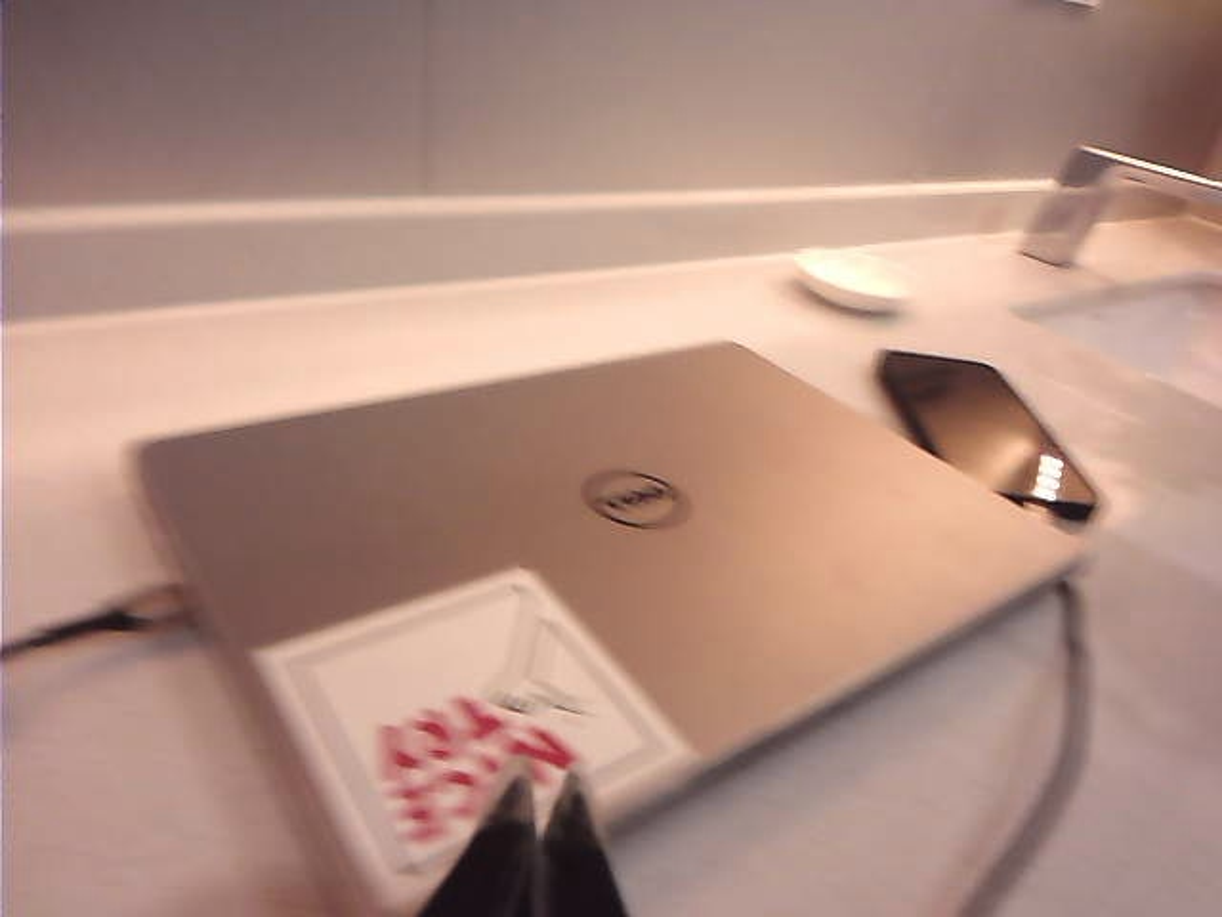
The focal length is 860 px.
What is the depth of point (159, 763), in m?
0.243
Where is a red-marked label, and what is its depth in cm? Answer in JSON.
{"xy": [468, 738], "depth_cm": 23.9}
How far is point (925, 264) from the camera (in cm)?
79.7
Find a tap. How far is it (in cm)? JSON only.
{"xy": [1091, 190], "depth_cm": 83.7}
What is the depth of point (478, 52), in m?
0.521
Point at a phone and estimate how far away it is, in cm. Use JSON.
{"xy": [984, 430], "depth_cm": 49.0}
